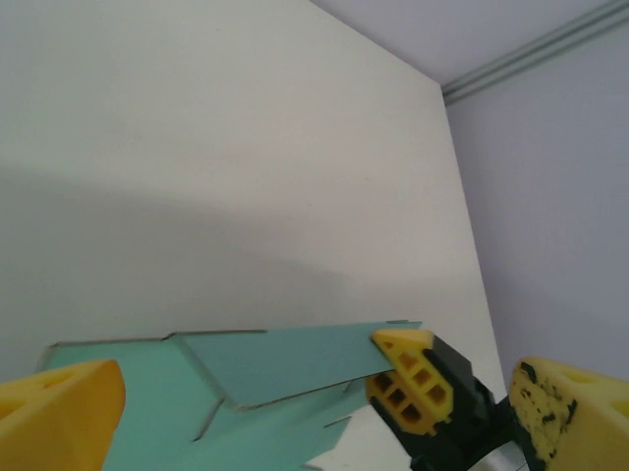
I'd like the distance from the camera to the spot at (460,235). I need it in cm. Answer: Maybe 65.9 cm.
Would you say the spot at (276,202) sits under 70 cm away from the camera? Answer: Yes
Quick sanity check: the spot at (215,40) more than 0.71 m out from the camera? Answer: No
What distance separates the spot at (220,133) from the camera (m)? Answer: 0.332 m or so.
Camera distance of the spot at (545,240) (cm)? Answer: 65.1 cm, roughly.
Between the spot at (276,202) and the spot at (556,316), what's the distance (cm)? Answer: Looks like 54.5 cm.
